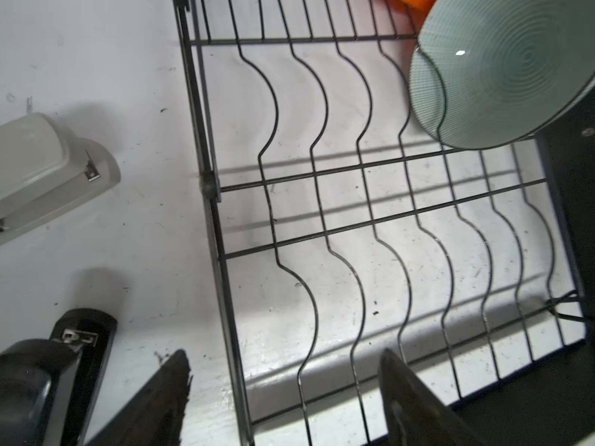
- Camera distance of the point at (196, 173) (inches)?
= 6.5
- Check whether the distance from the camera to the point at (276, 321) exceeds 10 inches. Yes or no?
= no
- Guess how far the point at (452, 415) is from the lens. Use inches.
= 2.7
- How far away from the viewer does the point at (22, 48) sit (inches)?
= 5.7
